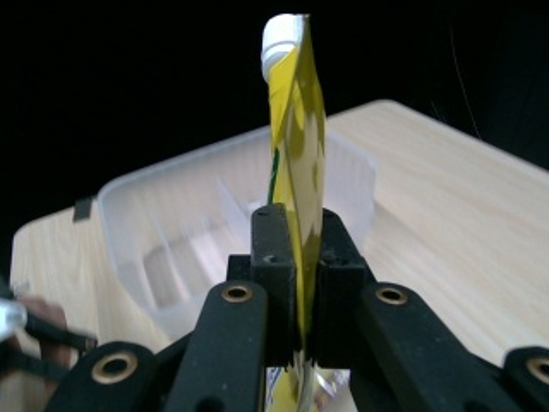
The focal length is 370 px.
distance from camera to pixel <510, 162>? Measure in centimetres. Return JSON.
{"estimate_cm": 47.4}
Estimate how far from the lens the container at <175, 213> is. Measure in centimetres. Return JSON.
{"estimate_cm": 40.4}
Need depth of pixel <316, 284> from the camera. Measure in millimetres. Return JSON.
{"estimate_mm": 76}
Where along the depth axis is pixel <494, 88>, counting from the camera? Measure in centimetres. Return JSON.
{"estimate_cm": 127.2}
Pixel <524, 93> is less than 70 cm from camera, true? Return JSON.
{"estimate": false}
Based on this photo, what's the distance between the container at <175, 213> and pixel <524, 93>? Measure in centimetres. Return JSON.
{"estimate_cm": 125.5}
